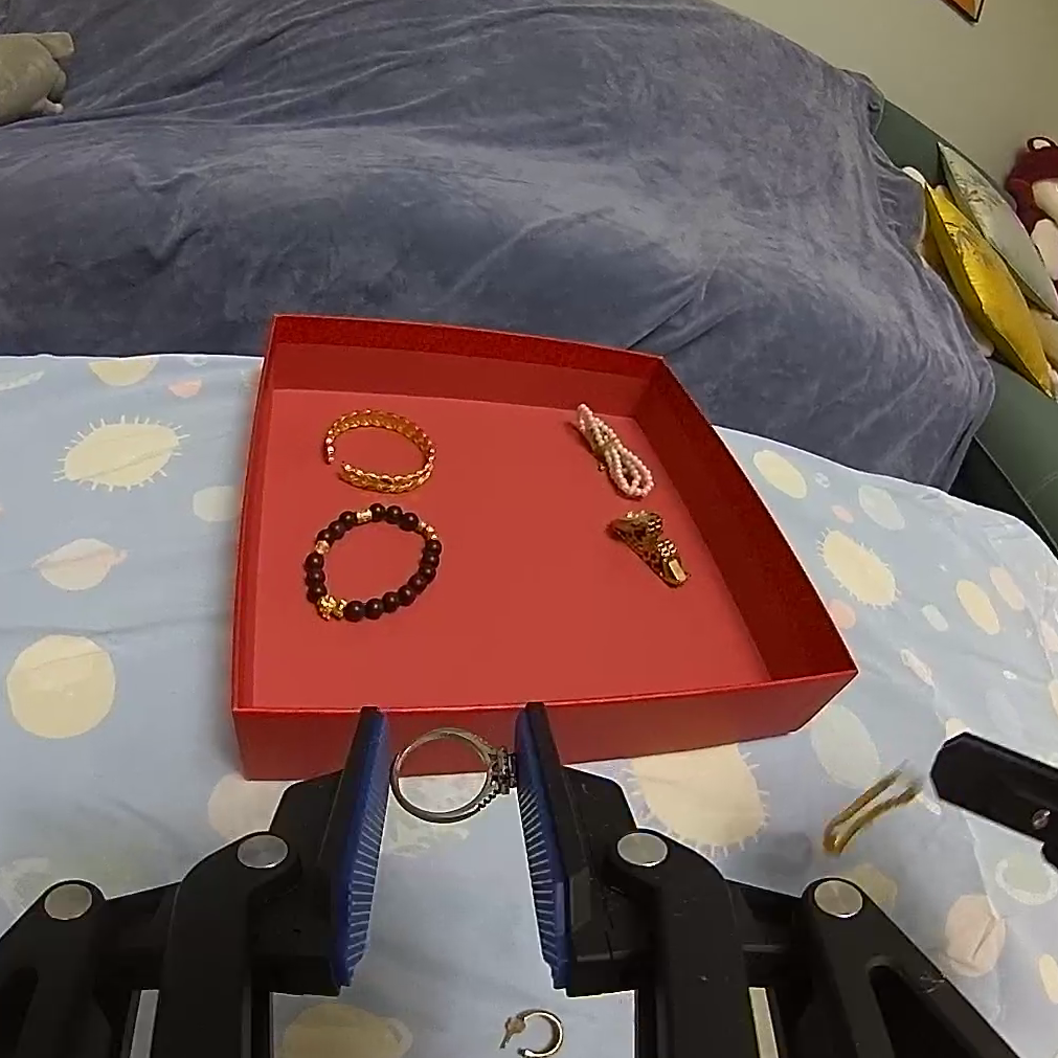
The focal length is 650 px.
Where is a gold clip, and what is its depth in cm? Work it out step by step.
Location: (651, 544)
Edges: (622, 515), (689, 574)
Span in pixels = √((689 - 622)² + (574 - 515)²) = 89 px
Physical span ≈ 4.6 cm
Depth = focal length · physical span / span in pixels = 650 · 4.6 / 89 = 33.6 cm
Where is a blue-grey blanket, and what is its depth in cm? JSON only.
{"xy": [403, 136], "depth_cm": 84.2}
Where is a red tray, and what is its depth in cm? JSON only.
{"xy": [524, 598], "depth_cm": 29.0}
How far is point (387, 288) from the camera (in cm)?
73.1
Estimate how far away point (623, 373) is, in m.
0.39
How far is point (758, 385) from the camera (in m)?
0.85
